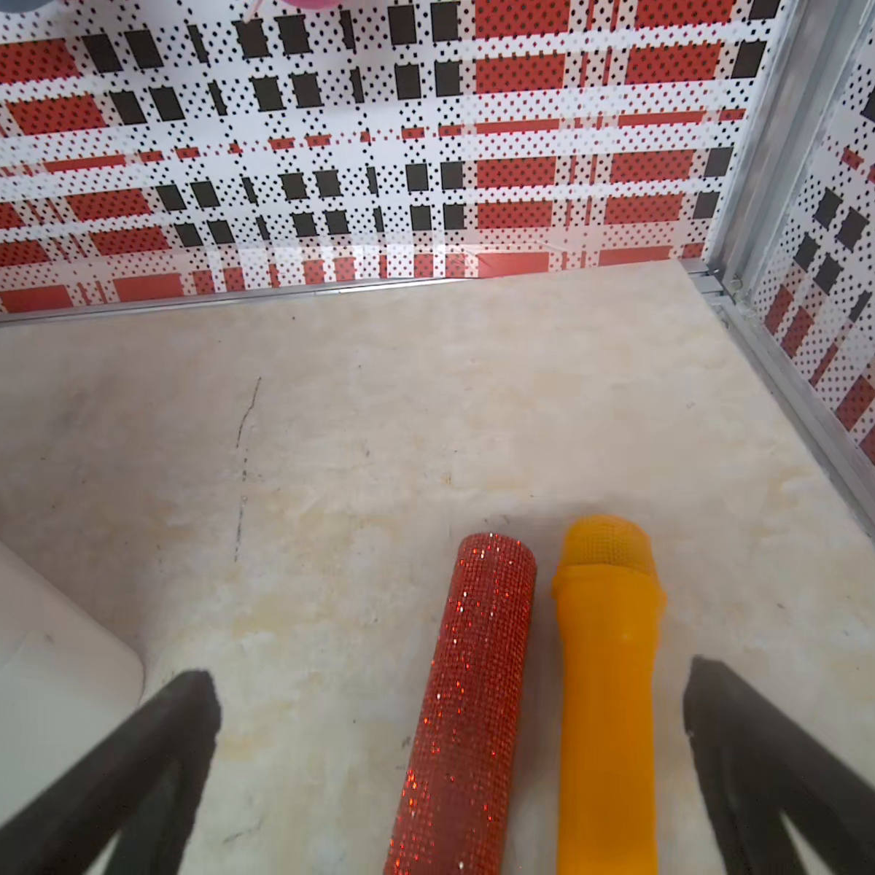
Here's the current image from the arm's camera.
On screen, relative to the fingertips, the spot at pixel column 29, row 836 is lower.
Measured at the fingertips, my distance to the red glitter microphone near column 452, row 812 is 10.7 cm.
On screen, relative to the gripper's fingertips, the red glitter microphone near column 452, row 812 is lower.
